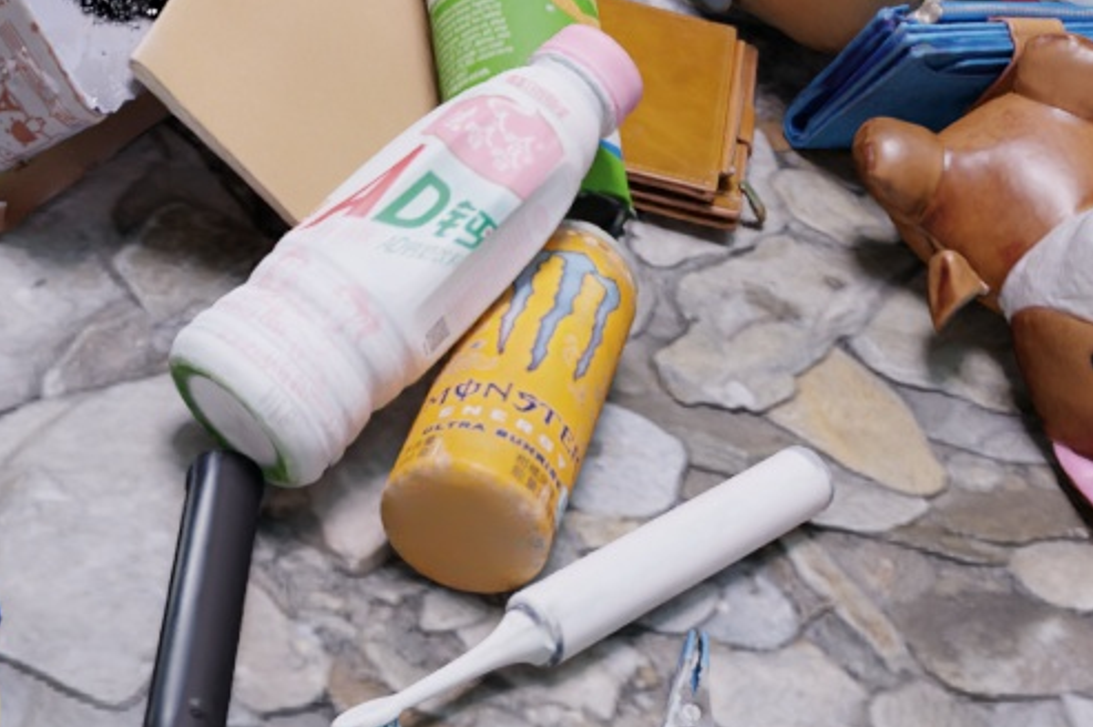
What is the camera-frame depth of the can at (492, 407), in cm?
71.0
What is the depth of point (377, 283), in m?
0.675
